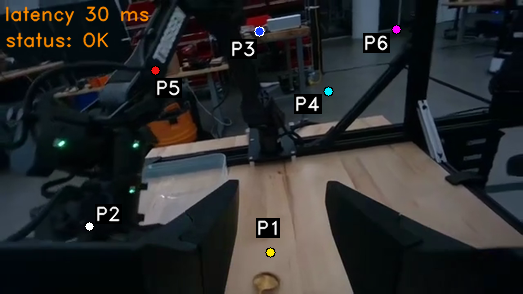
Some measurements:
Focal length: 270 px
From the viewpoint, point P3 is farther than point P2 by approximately 2.1 meters.
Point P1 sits 0.4 meters from the camera.
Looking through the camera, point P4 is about 3.7 meters away.
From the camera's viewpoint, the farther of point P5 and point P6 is point P6.
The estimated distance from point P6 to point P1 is 6.8 meters.
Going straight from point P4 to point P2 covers 3.7 meters.
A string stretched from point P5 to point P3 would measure 2.2 meters.
